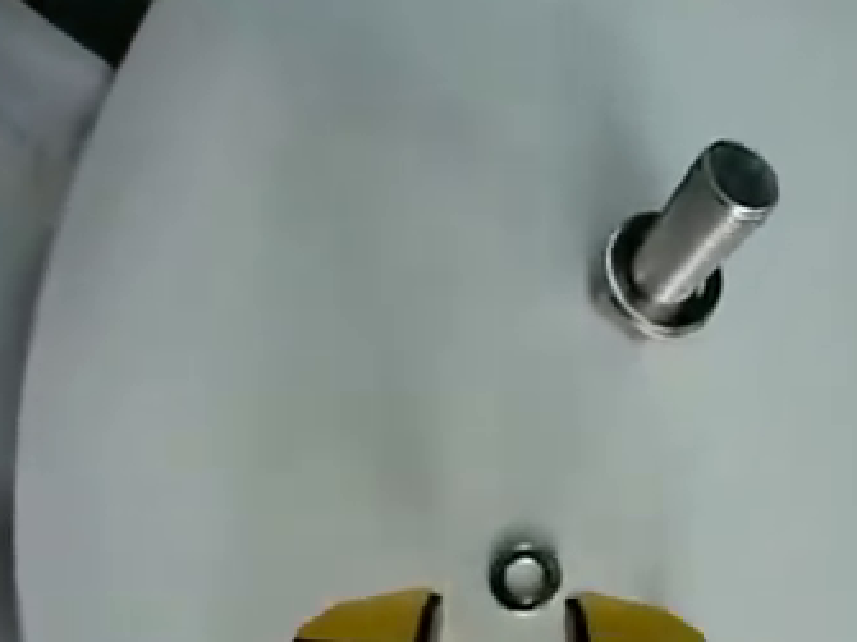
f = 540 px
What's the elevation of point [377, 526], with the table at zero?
0 mm
